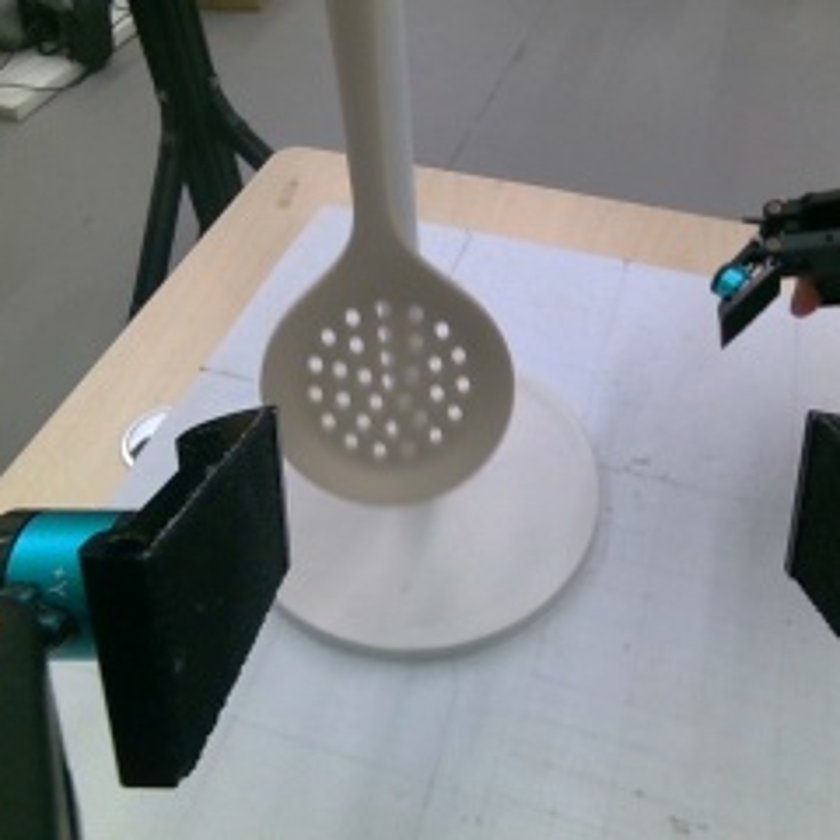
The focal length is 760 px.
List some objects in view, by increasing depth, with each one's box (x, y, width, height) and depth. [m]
1. beige slotted spoon: [259, 0, 255, 504], 0.318 m
2. white round base: [276, 382, 322, 276], 0.403 m
3. black tripod: [130, 0, 143, 315], 1.351 m

